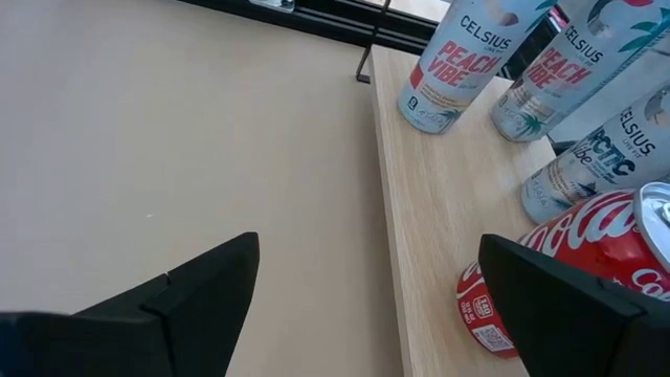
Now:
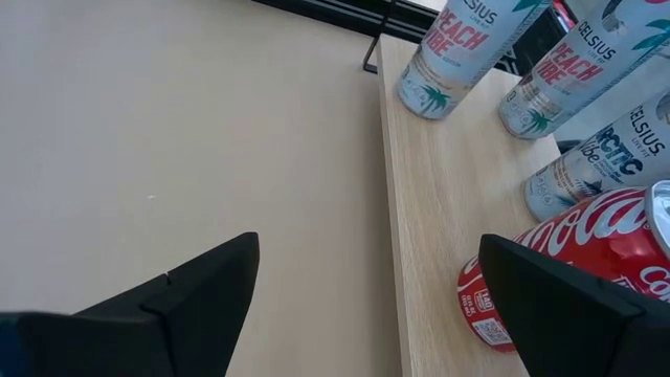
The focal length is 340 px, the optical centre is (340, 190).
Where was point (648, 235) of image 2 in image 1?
[638, 237]
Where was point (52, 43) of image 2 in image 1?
[50, 67]
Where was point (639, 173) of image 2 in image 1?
[631, 173]
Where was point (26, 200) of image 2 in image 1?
[27, 224]
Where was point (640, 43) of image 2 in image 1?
[626, 45]
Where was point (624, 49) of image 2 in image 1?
[611, 52]
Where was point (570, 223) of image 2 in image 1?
[562, 228]
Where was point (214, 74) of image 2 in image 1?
[209, 91]
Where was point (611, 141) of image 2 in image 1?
[603, 143]
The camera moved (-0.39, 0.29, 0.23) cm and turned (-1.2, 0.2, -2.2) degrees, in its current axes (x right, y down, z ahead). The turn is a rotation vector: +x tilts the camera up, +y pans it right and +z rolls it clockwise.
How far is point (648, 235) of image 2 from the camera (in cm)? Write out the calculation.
Same point in image 1: (638, 237)
Lens distortion: small
Corrected for the turn = (638, 237) rotated by (1.2, -0.2, 2.2) degrees = (633, 241)
Disparity in x = 633 − 648 = -15 px
Pixels from centre = 633 − 340 = 293 px
Depth = (focal length × move right − pixels from centre × move ahead) ÷ disparity = (340 × (-0.39) − 293 × 0.23) ÷ (-15) = (-132.6 − 67.39) ÷ (-15) = -199.99 ÷ (-15) = 13.3 cm
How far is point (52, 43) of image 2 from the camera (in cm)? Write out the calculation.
Same point in image 1: (50, 67)
Lens distortion: small
Corrected for the turn = (50, 67) rotated by (1.2, -0.2, 2.2) degrees = (51, 47)
Disparity in y = 47 − 43 = 4 px, too small to triangulate
Estimated depth ≈ 27.5 cm
